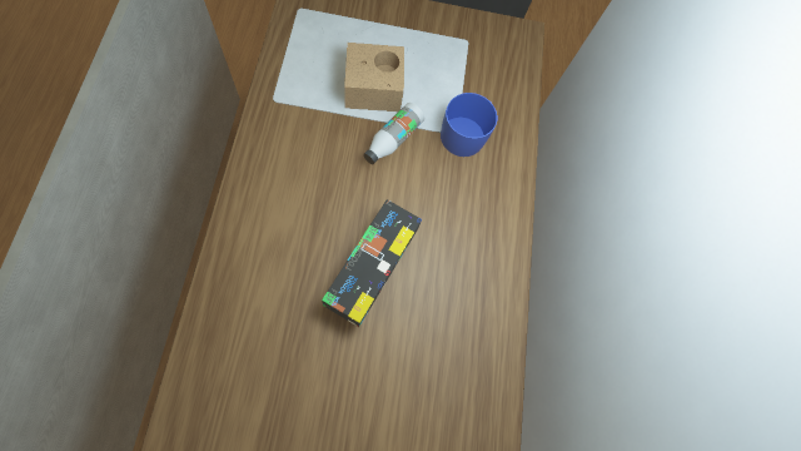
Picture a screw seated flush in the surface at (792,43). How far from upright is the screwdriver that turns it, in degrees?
90 degrees
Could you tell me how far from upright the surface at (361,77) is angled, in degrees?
90 degrees
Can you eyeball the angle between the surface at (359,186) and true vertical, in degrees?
90 degrees
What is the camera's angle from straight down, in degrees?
20 degrees
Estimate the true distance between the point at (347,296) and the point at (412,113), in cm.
41.0 centimeters
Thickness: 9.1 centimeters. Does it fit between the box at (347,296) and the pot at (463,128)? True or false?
true
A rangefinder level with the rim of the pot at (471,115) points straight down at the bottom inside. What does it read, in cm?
8.6 centimeters
